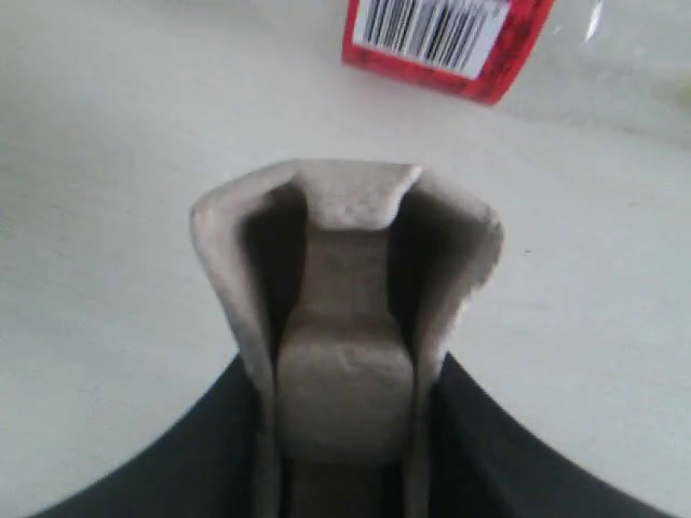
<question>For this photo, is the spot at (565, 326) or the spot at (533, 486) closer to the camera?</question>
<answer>the spot at (533, 486)</answer>
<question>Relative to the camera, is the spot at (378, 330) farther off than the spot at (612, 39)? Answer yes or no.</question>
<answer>no</answer>
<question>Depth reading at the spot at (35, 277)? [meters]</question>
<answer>approx. 0.179 meters</answer>
